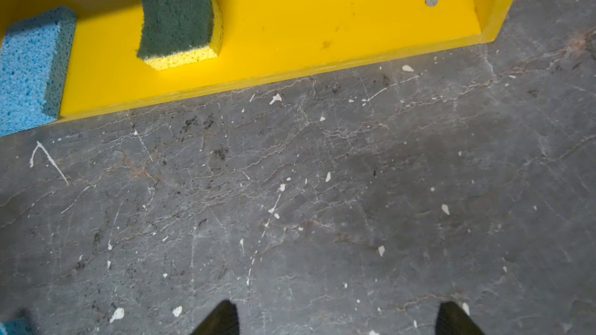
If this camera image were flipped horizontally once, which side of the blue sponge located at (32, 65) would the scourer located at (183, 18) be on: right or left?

left

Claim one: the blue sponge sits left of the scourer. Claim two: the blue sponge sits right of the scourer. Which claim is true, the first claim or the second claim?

the first claim

